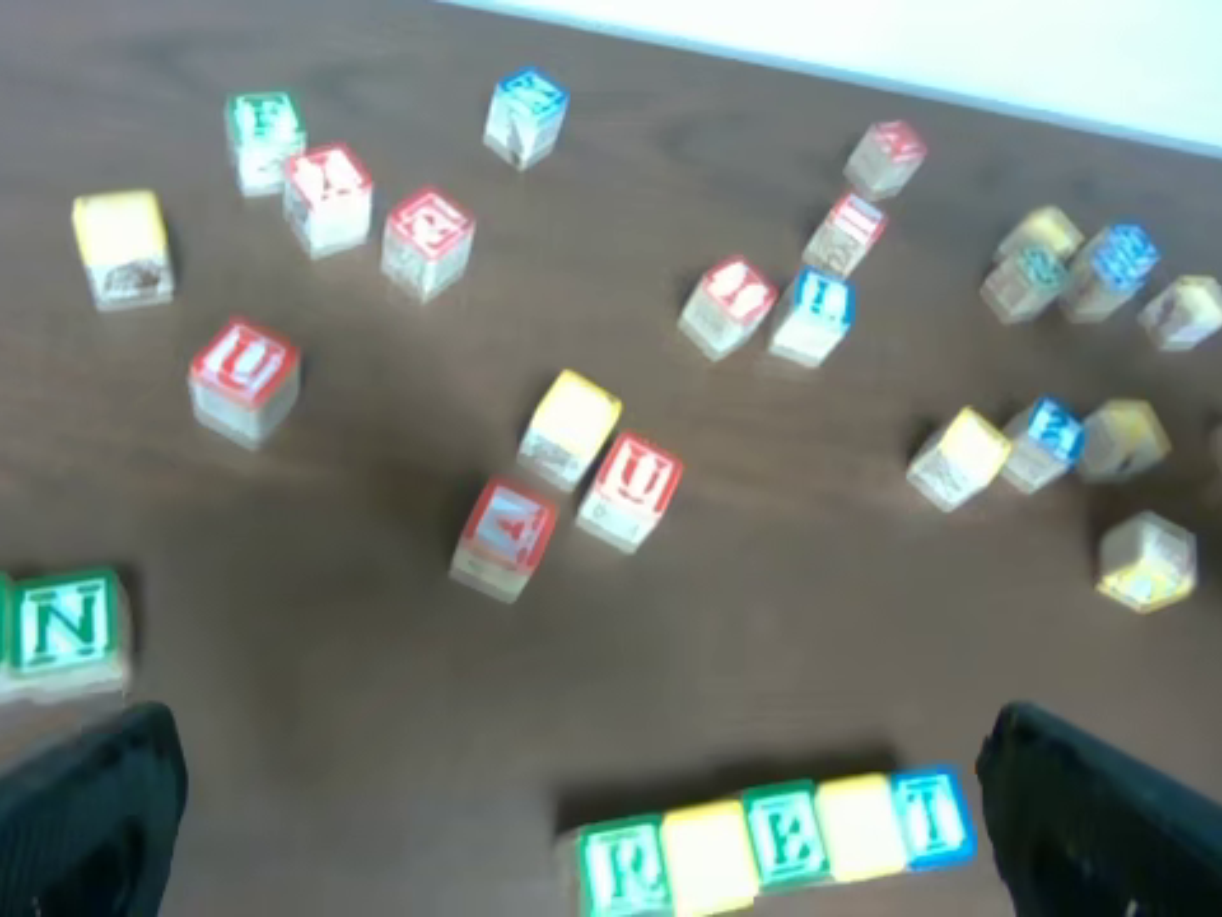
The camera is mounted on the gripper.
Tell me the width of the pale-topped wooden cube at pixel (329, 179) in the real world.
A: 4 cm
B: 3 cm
A
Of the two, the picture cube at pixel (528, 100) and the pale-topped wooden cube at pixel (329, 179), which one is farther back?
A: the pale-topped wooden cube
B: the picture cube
B
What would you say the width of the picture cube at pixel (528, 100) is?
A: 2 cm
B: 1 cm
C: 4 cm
C
